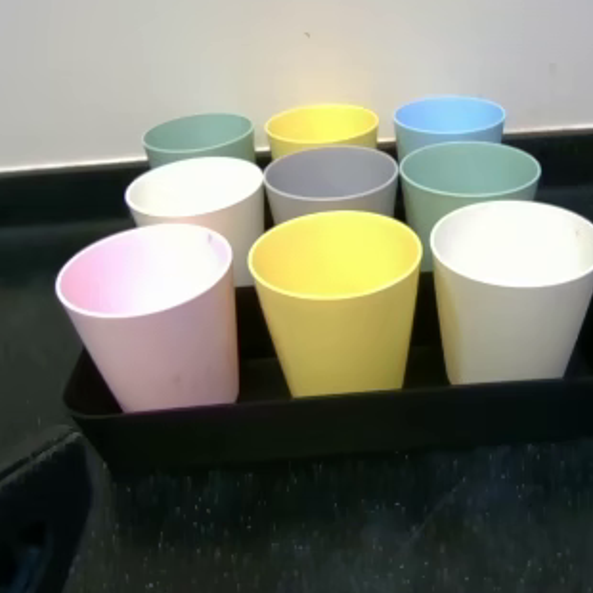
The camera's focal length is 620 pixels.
1. Not the length, the width: how wide is the yellow cup at <333, 299>? Write numbers in words.
six centimetres
2. I'm wondering whether the pink cup at <150, 314> is less wide than 5 centimetres.
no
3. What's the distance to the yellow cup at <333, 299> from the camera position? Write numbers in words.
twenty-four centimetres
